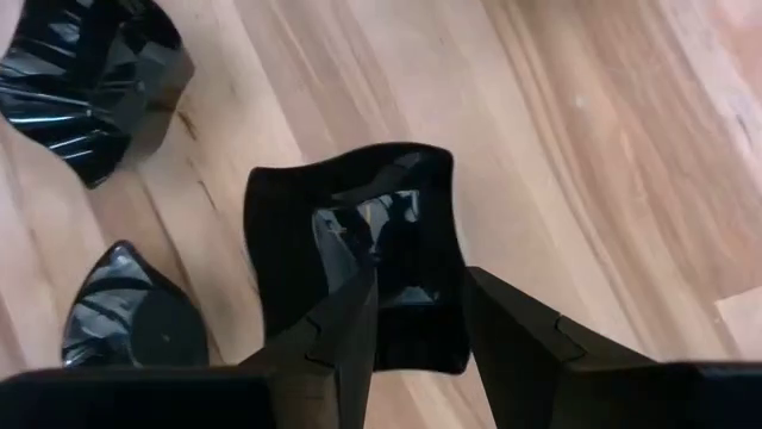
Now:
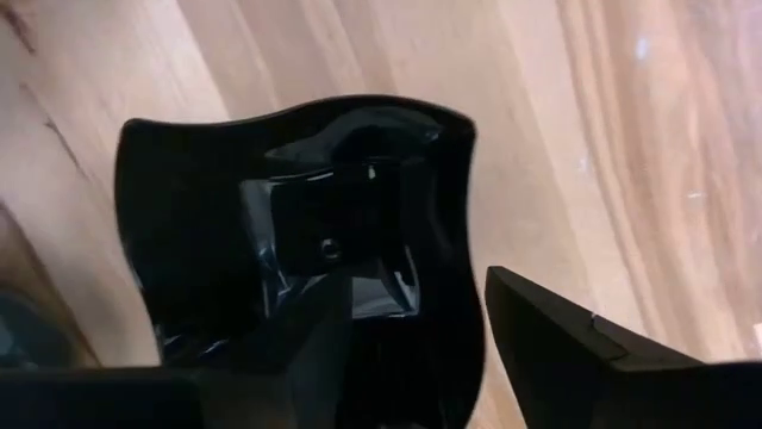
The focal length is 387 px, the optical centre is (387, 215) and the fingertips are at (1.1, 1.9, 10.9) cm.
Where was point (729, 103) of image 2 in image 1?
[651, 132]
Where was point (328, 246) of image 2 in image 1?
[373, 251]
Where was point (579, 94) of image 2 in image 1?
[540, 135]
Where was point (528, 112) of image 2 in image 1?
[504, 150]
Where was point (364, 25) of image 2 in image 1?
[391, 104]
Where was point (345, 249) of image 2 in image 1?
[385, 253]
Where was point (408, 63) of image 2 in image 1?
[422, 127]
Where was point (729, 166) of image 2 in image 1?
[663, 176]
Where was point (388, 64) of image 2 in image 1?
[408, 128]
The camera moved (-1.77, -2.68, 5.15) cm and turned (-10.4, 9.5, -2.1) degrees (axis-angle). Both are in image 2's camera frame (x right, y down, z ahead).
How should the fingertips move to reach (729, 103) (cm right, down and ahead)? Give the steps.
Match in image 1: (651, 132)
Lens distortion: small
Corrected for the turn = (651, 132) rotated by (10.4, -9.5, 2.1) degrees = (580, 75)
Shift in x = 580 - 729 = -149 px
Pixels from centre = 580 - 387 = 193 px
Depth = (focal length * move right - pixels from centre * move ahead) / shift = (387 * (-1.77) - 193 * 5.15) / (-149) = (-684.99 - 993.95) / (-149) = -1678.94 / (-149) = 11.3 cm
Right of the camera = (x - centre x) * depth / focal length = (729 - 387) * 11.3 / 387 = 10.0 cm
Down from the camera = (y - centre y) * depth / focal length = (103 - 215) * 11.3 / 387 = -3.3 cm
Offset = (right, down, depth) - fingertips = (10.0, -3.3, 11.3) - (1.1, 1.9, 10.9) = (8.9, -5.2, 0.4) cm
Between the fingers? no
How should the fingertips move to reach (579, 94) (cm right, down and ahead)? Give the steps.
Match in image 1: (540, 135)
Lens distortion: small
Corrected for the turn = (540, 135) rotated by (10.4, -9.5, 2.1) degrees = (480, 69)
Shift in x = 480 - 579 = -99 px
Pixels from centre = 480 - 387 = 93 px
Depth = (focal length * move right - pixels from centre * move ahead) / shift = (387 * (-1.77) - 93 * 5.15) / (-99) = (-684.99 - 478.95) / (-99) = -1163.94 / (-99) = 11.8 cm
Right of the camera = (x - centre x) * depth / focal length = (579 - 387) * 11.8 / 387 = 5.9 cm
Down from the camera = (y - centre y) * depth / focal length = (94 - 215) * 11.8 / 387 = -3.7 cm
Offset = (right, down, depth) - fingertips = (5.9, -3.7, 11.8) - (1.1, 1.9, 10.9) = (4.8, -5.6, 0.9) cm
Between the fingers? no
